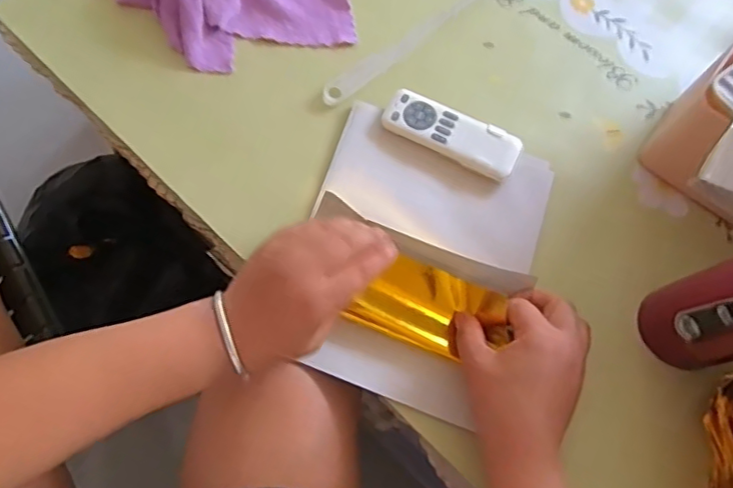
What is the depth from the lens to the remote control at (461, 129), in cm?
52.1
